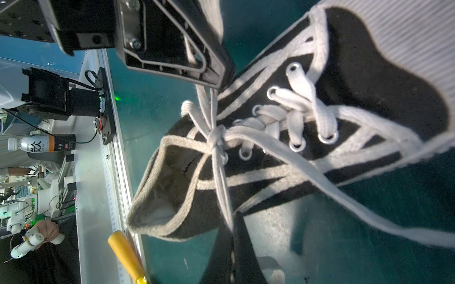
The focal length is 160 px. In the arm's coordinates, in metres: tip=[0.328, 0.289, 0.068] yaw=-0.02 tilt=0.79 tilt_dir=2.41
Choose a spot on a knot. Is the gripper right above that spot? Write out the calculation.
Knot: at (217, 137)
Going straight down, the gripper lands at: (268, 191)
Offset right in the picture ≈ -0.002 m
Offset up in the picture ≈ 0.047 m
Picture right, in the arm's axes = (cos(yaw), sin(yaw)) = (cos(-0.02), sin(-0.02)) = (1.000, -0.020)
Picture up, in the arm's axes = (-sin(yaw), cos(yaw)) = (0.020, 1.000)
Move = offset right × picture right + offset up × picture up = -0.002 × (1.000, -0.020) + 0.047 × (0.020, 1.000) = (-0.001, 0.047) m
Target = tip + move = (0.328, 0.289) + (-0.001, 0.047) = (0.327, 0.336) m
Distance to move = √((-0.001)² + 0.047²) = 0.047 m
Lined up (within 0.02 m)? 0.047 ≥ 0.02, so no
